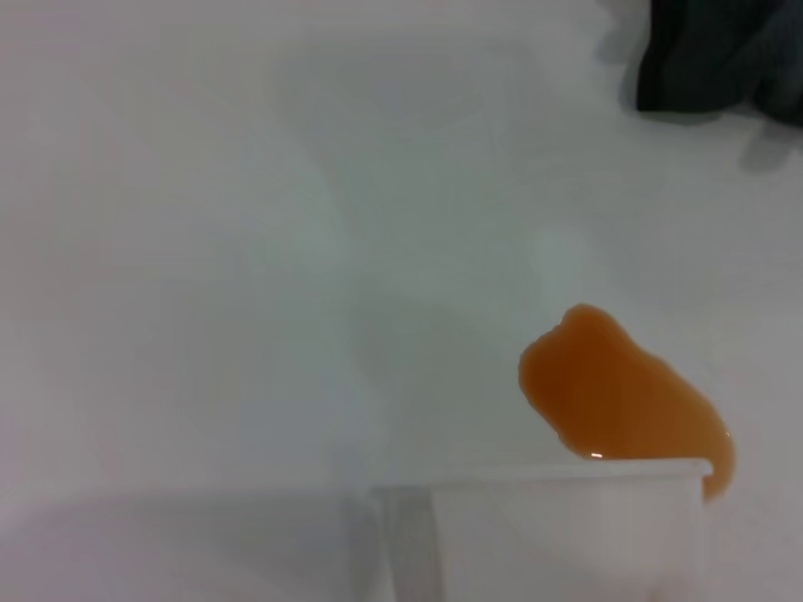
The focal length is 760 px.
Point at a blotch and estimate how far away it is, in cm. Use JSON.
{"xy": [621, 401], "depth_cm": 24.6}
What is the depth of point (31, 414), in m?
0.23
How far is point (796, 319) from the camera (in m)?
0.26
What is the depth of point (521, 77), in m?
0.30
